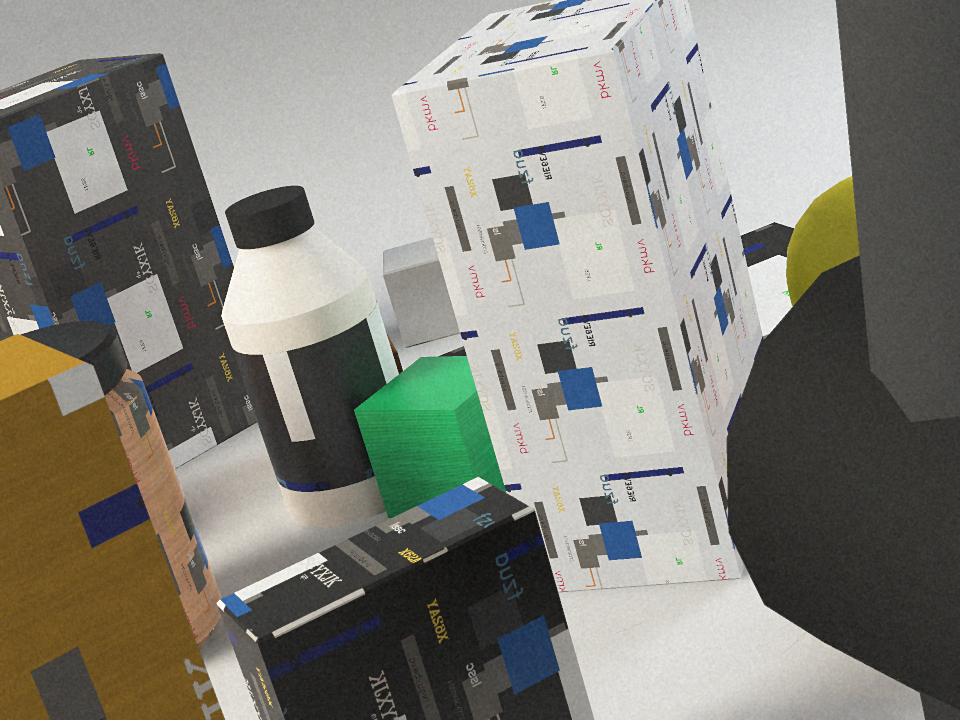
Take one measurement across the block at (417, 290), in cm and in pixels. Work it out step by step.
True size ~ 4.8 cm
Edges: (404, 245), (432, 340)
Apparent size = sqrt((432 - 404)**2 + (340 - 245)**2) = 99 px
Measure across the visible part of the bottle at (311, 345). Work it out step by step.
True size ~ 12.6 cm
Edges: (260, 192), (368, 517)
Apparent size = sqrt((368 - 260)**2 + (517 - 192)**2) = 342 px
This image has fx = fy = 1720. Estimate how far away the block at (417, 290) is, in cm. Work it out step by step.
Distance from the camera = focal length * true size / apparent size = 1720 * 4.8 / 99 = 83.4 cm
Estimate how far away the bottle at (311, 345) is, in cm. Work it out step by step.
Distance from the camera = focal length * true size / apparent size = 1720 * 12.6 / 342 = 63.4 cm
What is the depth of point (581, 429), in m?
0.520
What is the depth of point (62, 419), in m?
0.278
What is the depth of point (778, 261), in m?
0.746
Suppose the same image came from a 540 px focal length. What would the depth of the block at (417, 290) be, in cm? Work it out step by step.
Distance from the camera = focal length * true size / apparent size = 540 * 4.8 / 99 = 26.2 cm
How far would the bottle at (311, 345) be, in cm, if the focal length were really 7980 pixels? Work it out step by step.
Distance from the camera = focal length * true size / apparent size = 7980 * 12.6 / 342 = 294.0 cm
